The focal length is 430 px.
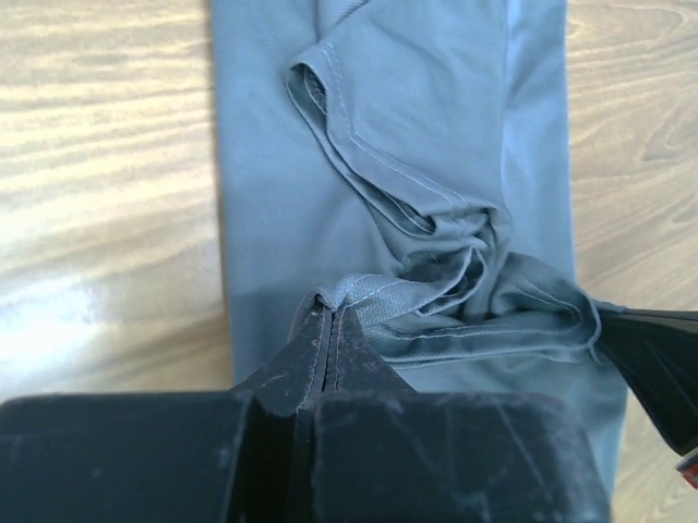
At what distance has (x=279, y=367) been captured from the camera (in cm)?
9.0

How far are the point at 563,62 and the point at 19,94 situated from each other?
30.8 cm

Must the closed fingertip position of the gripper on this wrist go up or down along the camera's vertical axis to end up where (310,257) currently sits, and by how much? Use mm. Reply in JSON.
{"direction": "up", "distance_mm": 21}

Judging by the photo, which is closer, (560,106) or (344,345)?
(344,345)

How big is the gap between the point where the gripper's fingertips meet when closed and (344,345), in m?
0.046

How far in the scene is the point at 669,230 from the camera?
35.1 cm

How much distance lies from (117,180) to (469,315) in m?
0.178

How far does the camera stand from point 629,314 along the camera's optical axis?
0.736 feet

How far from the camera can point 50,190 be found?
161 mm

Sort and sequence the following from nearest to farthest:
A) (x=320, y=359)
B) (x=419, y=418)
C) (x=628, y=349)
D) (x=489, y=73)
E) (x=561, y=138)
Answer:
(x=419, y=418)
(x=320, y=359)
(x=628, y=349)
(x=489, y=73)
(x=561, y=138)

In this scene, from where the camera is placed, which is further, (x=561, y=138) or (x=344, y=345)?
(x=561, y=138)

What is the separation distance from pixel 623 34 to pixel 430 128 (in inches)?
8.56

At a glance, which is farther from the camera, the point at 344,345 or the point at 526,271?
the point at 526,271

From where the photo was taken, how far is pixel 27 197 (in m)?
0.157

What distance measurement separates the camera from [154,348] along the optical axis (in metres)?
0.175

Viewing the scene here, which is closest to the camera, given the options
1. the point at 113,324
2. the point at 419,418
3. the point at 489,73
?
the point at 419,418

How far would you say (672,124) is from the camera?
0.359 metres

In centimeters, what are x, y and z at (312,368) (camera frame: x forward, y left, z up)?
(8.9, 0.8, -2.1)

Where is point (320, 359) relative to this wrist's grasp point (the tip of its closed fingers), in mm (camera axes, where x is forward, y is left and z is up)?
(-54, 1, -4)

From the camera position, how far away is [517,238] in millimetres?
271

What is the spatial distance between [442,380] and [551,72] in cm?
21.8

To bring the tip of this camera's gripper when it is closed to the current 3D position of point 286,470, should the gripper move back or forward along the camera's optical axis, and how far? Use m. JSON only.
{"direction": "back", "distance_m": 0.094}

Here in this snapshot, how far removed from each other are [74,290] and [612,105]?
1.209ft

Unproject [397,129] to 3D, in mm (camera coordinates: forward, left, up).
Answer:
(231, -25, 75)

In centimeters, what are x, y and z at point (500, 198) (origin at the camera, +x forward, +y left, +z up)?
(25.8, -9.0, 4.2)

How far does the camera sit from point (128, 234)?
0.172m

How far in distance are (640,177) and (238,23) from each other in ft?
1.041
